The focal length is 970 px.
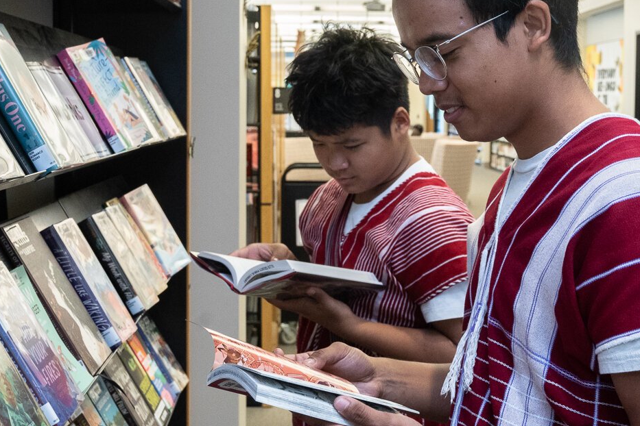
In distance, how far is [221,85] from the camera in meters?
2.90

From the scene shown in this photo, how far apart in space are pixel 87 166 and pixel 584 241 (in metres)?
1.60

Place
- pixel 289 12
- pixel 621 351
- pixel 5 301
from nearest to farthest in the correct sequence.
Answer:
1. pixel 621 351
2. pixel 5 301
3. pixel 289 12

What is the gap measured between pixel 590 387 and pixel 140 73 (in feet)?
5.05

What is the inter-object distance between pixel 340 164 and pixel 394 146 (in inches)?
4.3

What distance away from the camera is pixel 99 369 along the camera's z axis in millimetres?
1587

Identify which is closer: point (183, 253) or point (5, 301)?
point (5, 301)

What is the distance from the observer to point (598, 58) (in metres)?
15.2

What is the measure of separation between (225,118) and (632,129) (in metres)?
1.94

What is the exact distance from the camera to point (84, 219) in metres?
1.93

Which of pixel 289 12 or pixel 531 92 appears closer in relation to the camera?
pixel 531 92

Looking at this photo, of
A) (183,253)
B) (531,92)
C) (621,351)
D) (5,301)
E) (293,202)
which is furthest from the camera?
(293,202)

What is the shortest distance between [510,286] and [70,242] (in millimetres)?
894

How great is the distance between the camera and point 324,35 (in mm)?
1953

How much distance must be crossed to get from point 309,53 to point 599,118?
0.91 meters

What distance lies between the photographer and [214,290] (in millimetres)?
2973

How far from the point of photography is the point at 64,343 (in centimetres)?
151

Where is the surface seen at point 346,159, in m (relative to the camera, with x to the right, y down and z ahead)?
(0.05, -0.10, 1.86)

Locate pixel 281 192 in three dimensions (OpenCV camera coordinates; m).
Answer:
(-0.23, -0.13, 5.89)

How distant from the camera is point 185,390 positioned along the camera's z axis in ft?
8.23

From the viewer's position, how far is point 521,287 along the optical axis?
1092mm

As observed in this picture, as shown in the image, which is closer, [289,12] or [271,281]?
[271,281]

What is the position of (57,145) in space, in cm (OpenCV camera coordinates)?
(-38, -10, 143)
